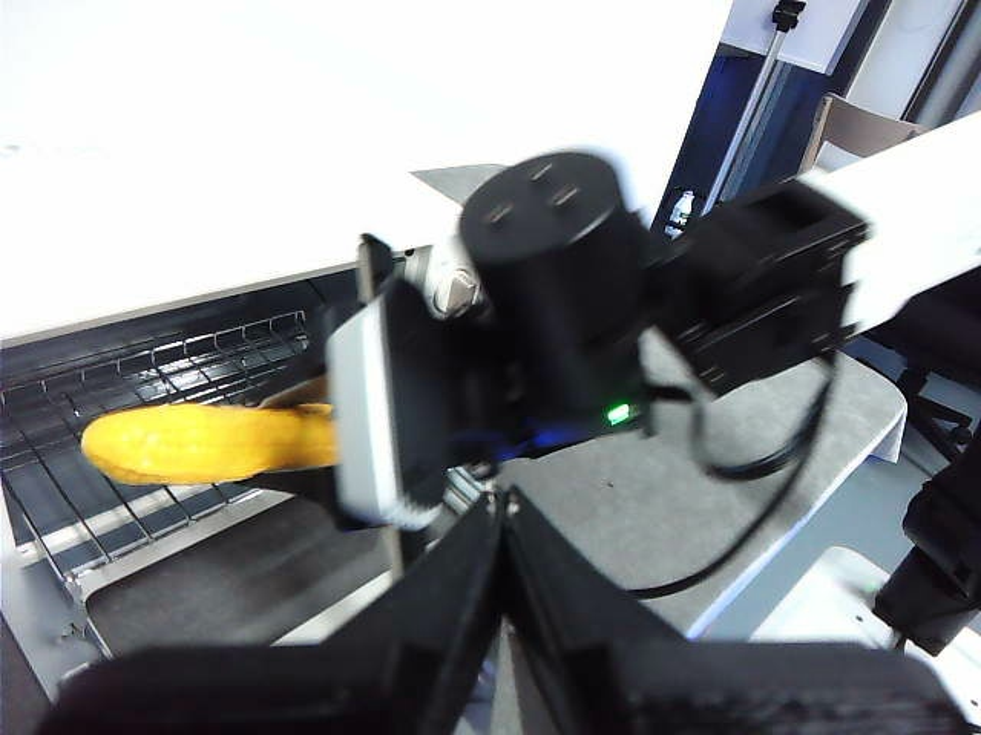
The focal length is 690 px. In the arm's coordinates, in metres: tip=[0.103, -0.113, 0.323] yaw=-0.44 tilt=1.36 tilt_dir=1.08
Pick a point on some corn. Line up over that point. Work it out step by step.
Corn: pixel (190, 441)
Going straight down, the gripper lands: below the picture
Gap right in the picture: about -0.081 m
Gap up in the picture: about 0.070 m
Picture right, in the arm's axes = (cos(yaw), sin(yaw)) = (cos(-0.44), sin(-0.44)) = (0.905, -0.426)
Picture up, in the arm's axes = (-sin(yaw), cos(yaw)) = (0.426, 0.905)
Move = gap right * picture right + gap up * picture up = -0.081 * (0.905, -0.426) + 0.070 * (0.426, 0.905) = (-0.043, 0.098) m
Target = tip + move = (0.103, -0.113) + (-0.043, 0.098) = (0.060, -0.015) m
Distance to move = sqrt((-0.043)^2 + 0.098^2) = 0.107 m
Lined up to begin with (within 0.02 m)? 0.107 >= 0.02, so no
